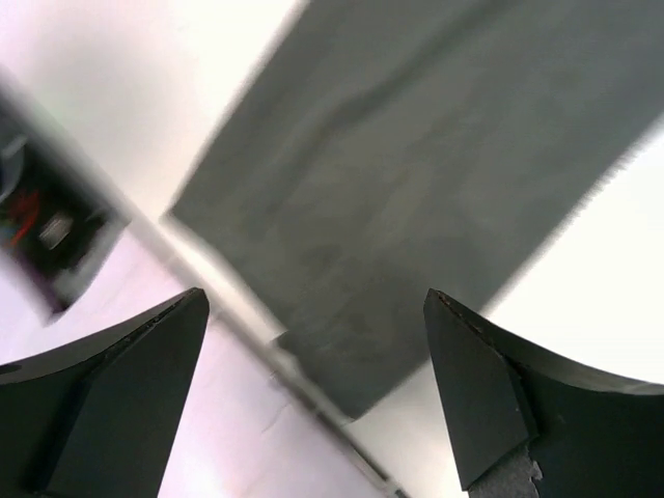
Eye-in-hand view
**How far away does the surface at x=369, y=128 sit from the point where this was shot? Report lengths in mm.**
Roughly 239 millimetres.

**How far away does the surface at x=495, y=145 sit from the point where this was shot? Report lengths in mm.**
Roughly 219 millimetres.

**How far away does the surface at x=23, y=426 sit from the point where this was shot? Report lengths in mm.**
Roughly 61 millimetres.

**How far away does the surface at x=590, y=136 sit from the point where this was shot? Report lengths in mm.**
Roughly 204 millimetres.

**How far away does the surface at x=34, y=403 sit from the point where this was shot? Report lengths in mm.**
Roughly 63 millimetres.

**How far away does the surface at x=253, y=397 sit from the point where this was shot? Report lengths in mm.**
Roughly 275 millimetres.

